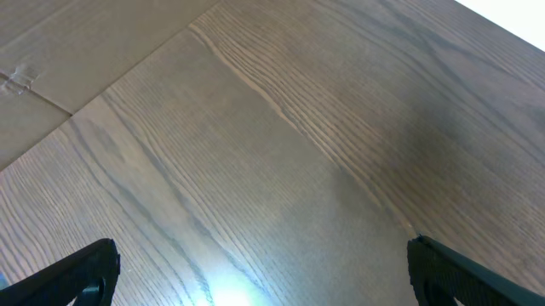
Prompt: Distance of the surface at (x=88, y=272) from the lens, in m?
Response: Looks like 0.076 metres.

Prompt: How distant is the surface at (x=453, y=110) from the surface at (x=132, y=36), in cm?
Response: Roughly 51.7 centimetres in a straight line.

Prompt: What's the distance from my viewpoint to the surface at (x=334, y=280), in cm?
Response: Roughly 34.6 centimetres from the viewpoint.

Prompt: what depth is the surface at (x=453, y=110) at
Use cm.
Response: 40.1 centimetres, roughly.

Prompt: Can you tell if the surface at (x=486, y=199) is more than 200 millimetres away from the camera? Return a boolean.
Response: True

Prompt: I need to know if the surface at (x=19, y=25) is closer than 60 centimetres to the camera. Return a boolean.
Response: True

